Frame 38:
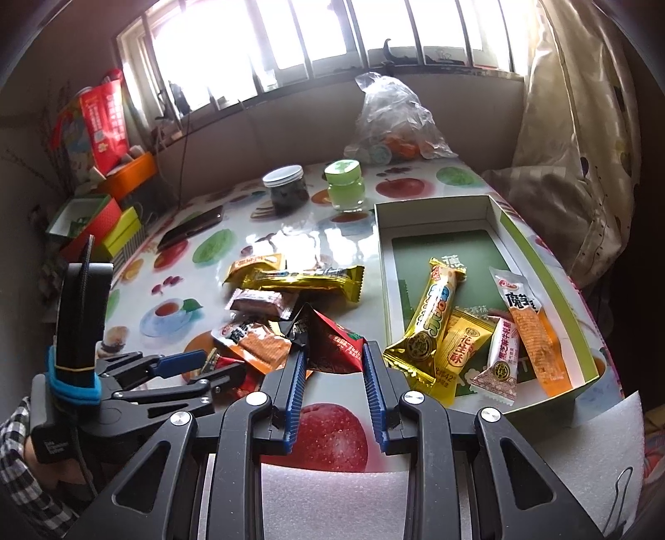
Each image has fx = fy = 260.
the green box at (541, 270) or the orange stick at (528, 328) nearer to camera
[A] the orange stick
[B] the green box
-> A
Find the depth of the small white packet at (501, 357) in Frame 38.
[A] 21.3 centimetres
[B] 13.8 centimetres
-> B
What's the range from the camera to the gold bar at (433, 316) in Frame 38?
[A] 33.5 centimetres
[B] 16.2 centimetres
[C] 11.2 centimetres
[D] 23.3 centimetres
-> B
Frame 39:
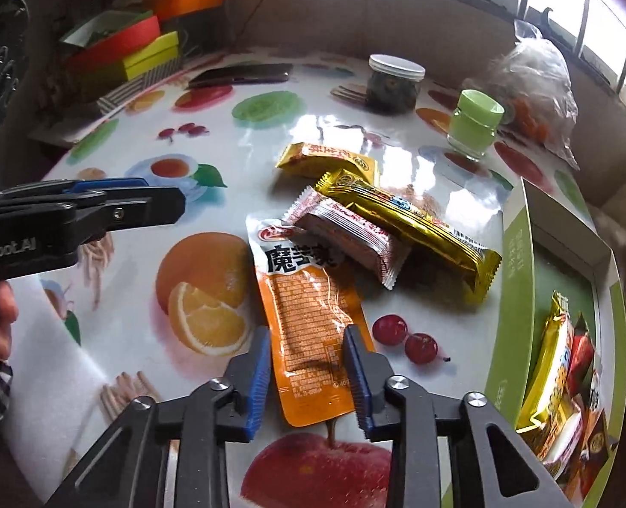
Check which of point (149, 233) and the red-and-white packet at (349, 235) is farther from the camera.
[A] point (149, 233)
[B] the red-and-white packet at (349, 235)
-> A
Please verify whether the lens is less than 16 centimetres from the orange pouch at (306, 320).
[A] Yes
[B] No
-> A
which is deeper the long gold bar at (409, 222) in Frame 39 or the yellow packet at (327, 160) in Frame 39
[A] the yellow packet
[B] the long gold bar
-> A
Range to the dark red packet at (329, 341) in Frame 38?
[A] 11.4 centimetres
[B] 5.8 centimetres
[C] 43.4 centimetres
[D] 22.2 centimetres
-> A
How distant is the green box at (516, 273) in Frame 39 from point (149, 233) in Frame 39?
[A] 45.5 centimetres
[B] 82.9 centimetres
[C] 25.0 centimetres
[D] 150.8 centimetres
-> C
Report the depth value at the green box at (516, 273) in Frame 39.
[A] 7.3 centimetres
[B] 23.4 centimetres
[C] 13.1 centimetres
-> C
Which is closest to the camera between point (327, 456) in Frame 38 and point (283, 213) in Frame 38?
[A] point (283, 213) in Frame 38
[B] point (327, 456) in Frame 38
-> B
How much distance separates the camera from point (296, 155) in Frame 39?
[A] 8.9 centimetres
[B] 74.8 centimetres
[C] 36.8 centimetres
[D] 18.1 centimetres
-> D
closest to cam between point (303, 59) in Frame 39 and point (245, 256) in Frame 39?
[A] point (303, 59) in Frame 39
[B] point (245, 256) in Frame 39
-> B
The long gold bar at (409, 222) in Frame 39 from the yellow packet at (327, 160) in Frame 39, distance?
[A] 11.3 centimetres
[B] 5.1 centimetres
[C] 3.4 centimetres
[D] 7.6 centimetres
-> D
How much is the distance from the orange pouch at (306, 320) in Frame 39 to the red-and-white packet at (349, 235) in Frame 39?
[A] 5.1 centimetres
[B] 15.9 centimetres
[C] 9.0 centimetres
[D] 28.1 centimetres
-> A
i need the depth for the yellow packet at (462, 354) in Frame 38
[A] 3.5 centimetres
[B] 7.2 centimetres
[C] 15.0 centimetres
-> C
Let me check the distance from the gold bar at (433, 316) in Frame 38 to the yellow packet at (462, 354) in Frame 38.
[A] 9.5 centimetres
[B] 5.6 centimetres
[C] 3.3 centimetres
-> C
